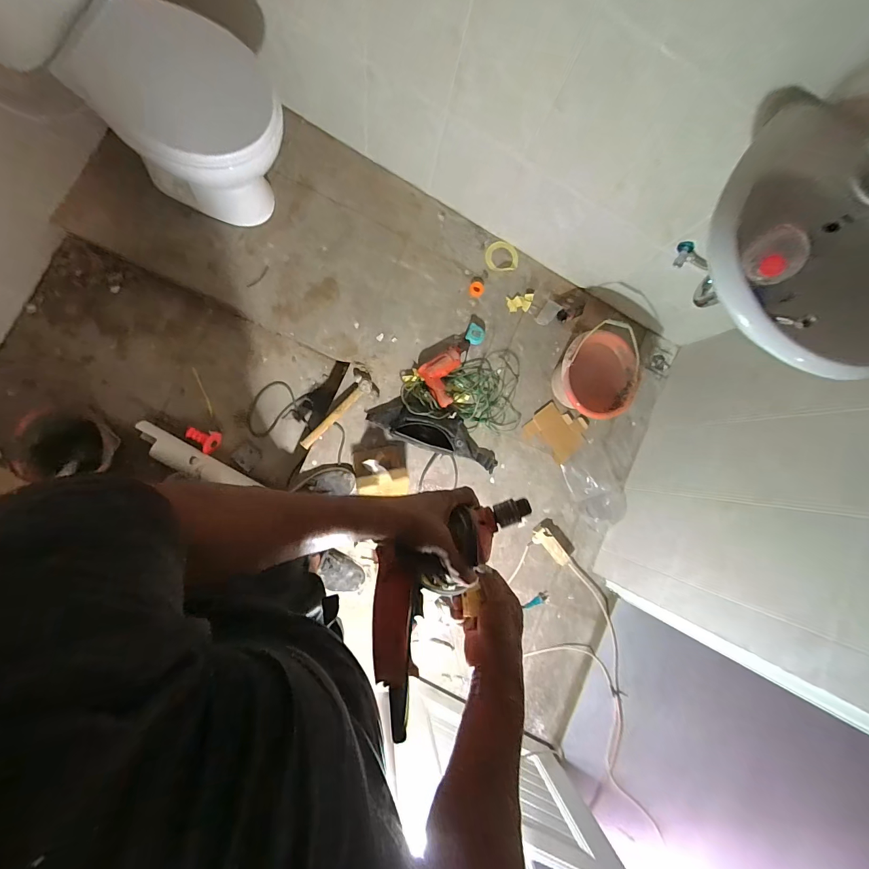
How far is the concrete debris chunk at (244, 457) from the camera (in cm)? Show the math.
Endpoints: (237, 466), (257, 446)
Physical size ~ 9.8 cm
Size in the image = sqrt((257 - 237)**2 + (466 - 446)**2) = 28 px
Focal length ~ 390 px
Distance = focal length * physical size / size in the image = 390 * 9.8 / 28 = 136.5 cm
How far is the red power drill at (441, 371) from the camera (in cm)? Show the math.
Endpoints: (420, 379), (461, 351)
Physical size ~ 17.5 cm
Size in the image = sqrt((461 - 420)**2 + (379 - 351)**2) = 50 px
Distance = focal length * physical size / size in the image = 390 * 17.5 / 50 = 136.5 cm
